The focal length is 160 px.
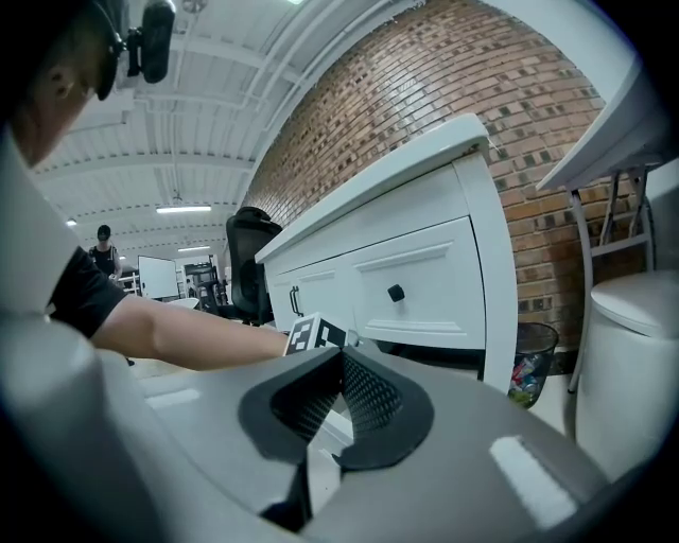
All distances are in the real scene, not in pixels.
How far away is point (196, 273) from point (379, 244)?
481.2 centimetres

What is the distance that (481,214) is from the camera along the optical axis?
18.4cm

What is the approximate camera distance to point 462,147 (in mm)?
165

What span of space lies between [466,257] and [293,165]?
5.362 feet

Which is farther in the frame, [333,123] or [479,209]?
[333,123]

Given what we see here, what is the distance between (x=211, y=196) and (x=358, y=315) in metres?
4.183

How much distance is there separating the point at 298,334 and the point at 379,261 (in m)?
0.209

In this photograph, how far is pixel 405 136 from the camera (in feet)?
2.025

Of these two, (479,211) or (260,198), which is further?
(260,198)

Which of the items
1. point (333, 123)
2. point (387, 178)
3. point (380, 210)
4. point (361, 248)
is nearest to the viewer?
point (387, 178)

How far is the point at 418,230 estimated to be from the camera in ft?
0.866

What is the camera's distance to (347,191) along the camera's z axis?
1.042 ft

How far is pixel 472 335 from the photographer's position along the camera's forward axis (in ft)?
0.689

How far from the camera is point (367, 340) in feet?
1.318

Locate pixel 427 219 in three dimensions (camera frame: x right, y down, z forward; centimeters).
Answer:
(14.7, -8.6, 24.8)

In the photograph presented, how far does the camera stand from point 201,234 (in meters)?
3.492

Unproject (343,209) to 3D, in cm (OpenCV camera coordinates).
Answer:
(0.5, -13.9, 35.6)

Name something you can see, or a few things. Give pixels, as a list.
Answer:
- waste bin [528,377]
